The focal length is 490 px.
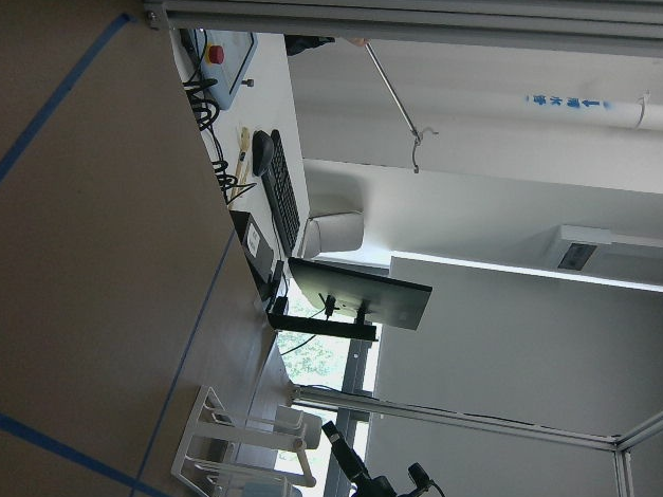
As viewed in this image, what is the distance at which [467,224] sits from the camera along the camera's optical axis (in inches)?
104.95

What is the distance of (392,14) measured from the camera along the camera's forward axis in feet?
1.447

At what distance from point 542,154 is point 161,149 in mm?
2163

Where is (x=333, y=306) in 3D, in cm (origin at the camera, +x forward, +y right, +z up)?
(132.9, 0.6, -15.6)

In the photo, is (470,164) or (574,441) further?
(470,164)

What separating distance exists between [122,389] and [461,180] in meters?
2.077

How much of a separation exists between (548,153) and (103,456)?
7.589 ft

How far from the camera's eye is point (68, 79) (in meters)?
0.402

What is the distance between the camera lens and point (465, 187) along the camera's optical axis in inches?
94.84

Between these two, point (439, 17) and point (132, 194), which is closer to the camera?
point (439, 17)

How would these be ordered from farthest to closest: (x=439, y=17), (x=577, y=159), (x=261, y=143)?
(x=577, y=159), (x=261, y=143), (x=439, y=17)

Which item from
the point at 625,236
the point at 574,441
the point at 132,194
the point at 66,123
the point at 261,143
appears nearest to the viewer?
the point at 66,123

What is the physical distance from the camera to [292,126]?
57.86 inches

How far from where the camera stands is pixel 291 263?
1.080 meters

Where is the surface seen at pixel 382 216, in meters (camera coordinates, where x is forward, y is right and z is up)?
(2.745, 0.283, 0.180)

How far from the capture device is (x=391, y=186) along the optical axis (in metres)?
2.506

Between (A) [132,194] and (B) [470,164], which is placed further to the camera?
(B) [470,164]

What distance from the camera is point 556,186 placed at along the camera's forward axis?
2281 millimetres

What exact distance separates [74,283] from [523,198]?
7.527ft

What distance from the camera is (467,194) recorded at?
244.4 cm

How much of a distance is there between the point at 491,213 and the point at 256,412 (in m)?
1.841

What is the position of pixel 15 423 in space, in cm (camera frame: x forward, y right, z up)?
(38.7, -25.2, -13.9)

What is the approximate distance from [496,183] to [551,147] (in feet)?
1.026
